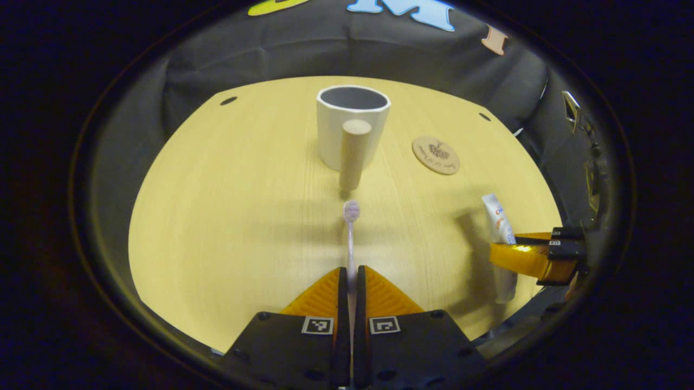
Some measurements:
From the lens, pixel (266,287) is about 14 centimeters away.
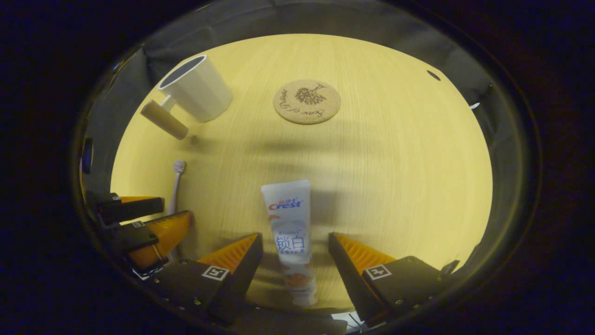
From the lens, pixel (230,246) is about 11 centimeters away.
